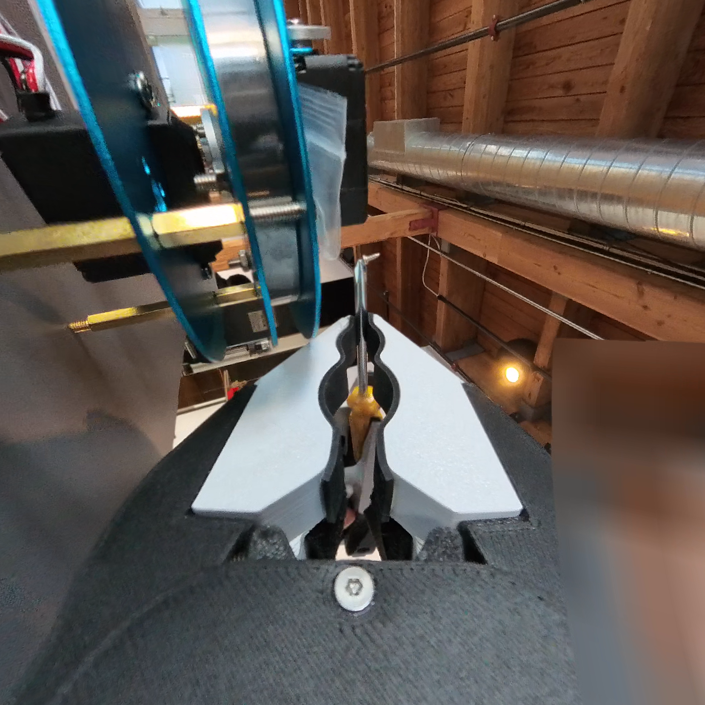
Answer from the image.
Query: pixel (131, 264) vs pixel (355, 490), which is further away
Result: pixel (355, 490)
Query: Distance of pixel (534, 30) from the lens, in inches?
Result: 88.9 inches
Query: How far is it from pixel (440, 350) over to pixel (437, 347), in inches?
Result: 2.0 inches
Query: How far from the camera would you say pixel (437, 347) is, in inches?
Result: 141.3 inches
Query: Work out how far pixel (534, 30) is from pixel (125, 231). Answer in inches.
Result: 131.1 inches
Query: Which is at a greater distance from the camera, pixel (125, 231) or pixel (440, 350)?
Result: pixel (440, 350)
